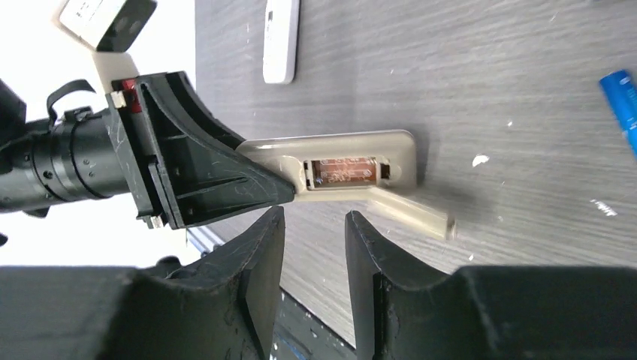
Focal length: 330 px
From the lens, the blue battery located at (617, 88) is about 6 inches away.
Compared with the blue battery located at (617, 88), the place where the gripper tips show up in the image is lower.
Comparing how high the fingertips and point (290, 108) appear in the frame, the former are lower.
